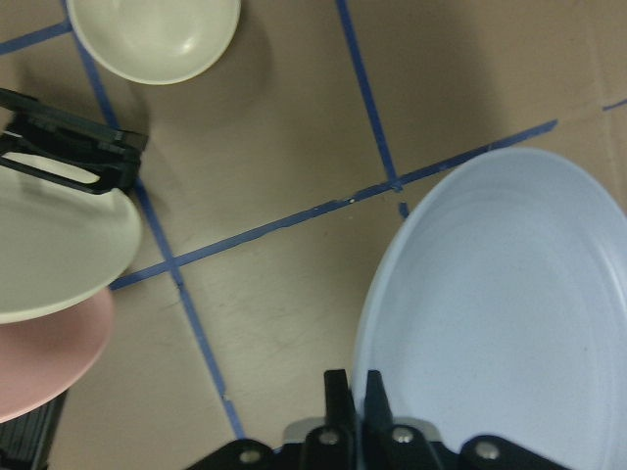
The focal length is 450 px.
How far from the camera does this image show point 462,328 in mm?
203

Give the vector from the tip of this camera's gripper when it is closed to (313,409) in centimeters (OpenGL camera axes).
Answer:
(-1.5, -13.4, -34.2)

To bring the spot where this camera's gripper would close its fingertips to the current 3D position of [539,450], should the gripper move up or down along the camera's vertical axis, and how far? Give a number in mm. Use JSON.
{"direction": "down", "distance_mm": 43}

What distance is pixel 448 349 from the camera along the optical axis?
20.0cm

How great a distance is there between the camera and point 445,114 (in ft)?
1.516

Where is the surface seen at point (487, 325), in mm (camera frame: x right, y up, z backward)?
(78, -41, -208)

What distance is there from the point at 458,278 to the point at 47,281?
0.916 ft

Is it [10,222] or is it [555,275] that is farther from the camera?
[10,222]

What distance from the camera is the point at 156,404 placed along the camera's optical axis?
479mm

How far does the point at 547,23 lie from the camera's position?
0.457m

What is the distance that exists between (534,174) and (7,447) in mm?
523

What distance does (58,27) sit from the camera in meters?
0.407

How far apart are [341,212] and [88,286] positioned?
0.801 feet

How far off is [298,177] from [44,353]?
268 millimetres

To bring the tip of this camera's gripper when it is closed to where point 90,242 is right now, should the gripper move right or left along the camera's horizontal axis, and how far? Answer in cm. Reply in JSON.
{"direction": "left", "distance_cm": 20.1}

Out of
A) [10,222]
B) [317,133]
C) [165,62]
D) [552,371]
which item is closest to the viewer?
[552,371]

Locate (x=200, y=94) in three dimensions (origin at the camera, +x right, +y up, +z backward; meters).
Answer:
(-0.110, 0.135, -0.432)

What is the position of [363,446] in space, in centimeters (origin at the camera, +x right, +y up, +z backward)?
(1.3, -5.8, -12.5)

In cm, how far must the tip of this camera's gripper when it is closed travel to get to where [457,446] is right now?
7.0

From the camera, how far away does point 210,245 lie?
1.502ft

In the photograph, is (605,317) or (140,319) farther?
(140,319)

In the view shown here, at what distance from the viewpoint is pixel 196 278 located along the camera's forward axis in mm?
462

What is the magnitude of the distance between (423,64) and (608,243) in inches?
11.61

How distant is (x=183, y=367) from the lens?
18.72 inches

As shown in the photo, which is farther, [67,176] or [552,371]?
[67,176]

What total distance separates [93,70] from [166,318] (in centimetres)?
24.8

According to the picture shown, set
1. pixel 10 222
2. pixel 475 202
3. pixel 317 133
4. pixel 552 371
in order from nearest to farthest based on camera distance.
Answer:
pixel 475 202 < pixel 552 371 < pixel 10 222 < pixel 317 133
